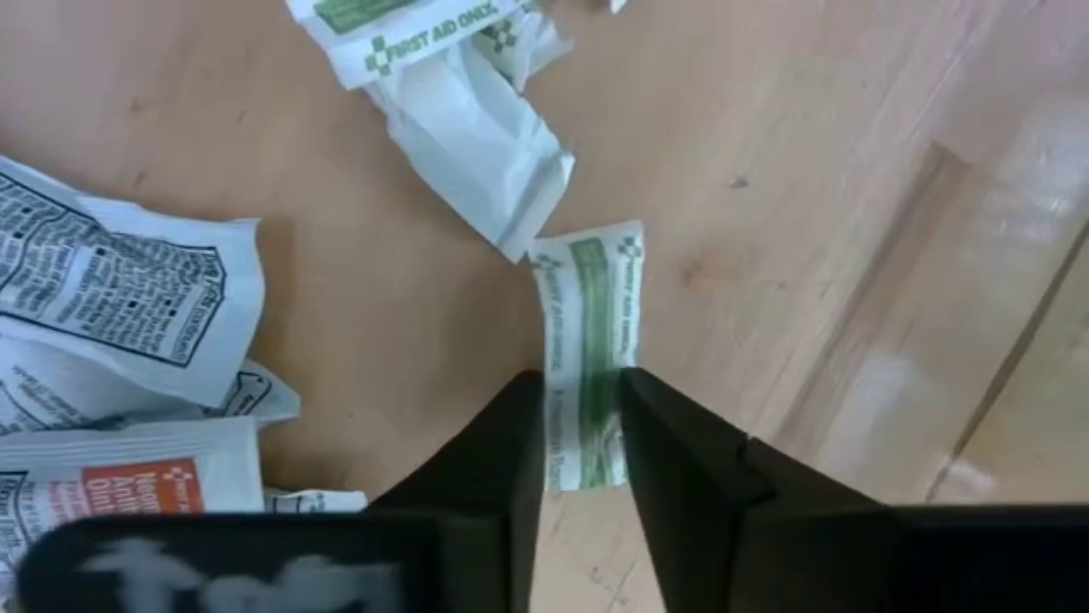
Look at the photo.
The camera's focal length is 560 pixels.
Checking: how far is the long white packet at [179, 467] from the thin white packet at [478, 143] in inches? Number only.
2.5

What's the real length of the thin white packet at [478, 143], longest dimension in inches? Number only.
1.2

Tell me the width of the thin white packet at [478, 143] in the real world. I need it in inches. Number only.
0.7

Can you tell how far the long white packet at [179, 467] is from the camera in inches? Number only.
3.1

